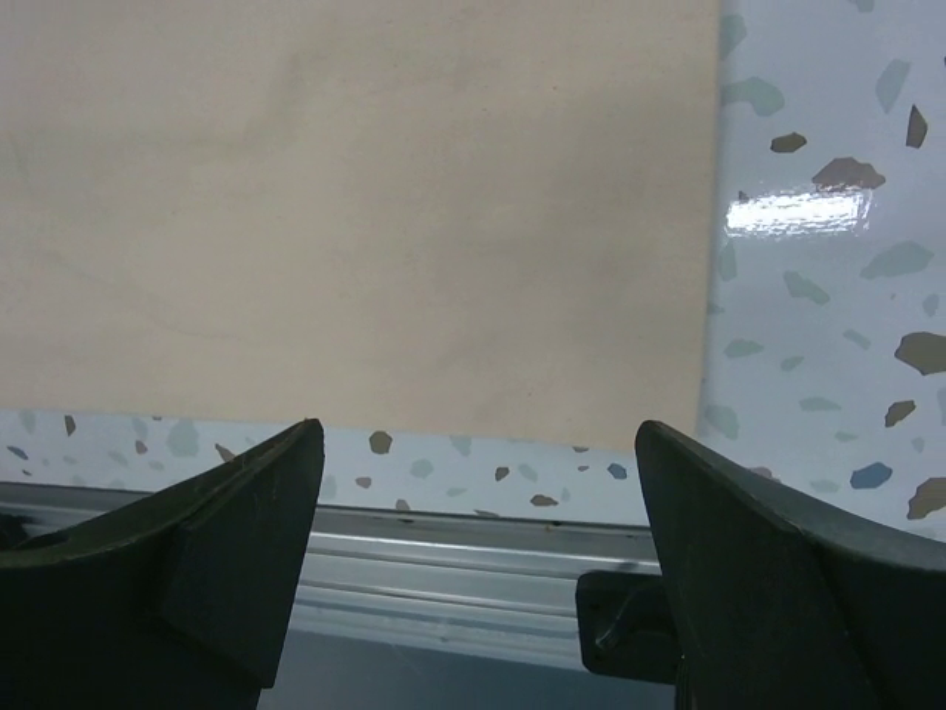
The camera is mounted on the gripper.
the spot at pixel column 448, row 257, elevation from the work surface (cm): 0
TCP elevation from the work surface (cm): 10
